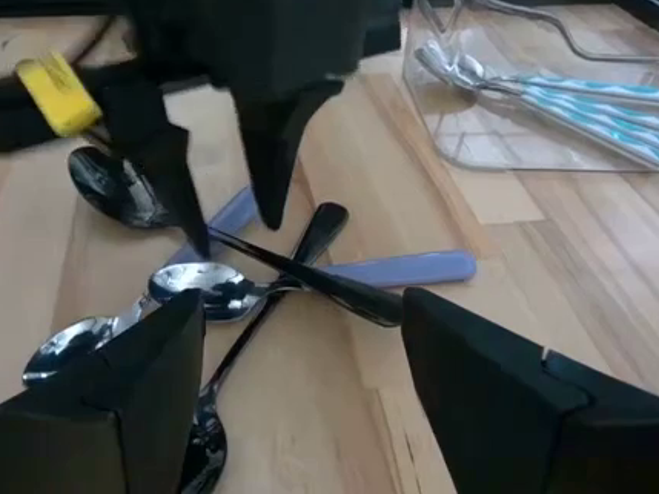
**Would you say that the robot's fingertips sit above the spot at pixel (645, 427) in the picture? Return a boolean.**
true

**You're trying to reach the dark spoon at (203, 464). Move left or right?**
left

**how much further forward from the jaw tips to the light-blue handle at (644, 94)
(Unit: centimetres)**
29

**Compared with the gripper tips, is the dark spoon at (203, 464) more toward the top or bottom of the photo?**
bottom

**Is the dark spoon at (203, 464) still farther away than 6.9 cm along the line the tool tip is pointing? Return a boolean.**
false

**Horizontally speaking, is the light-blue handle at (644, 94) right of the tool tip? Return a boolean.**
true

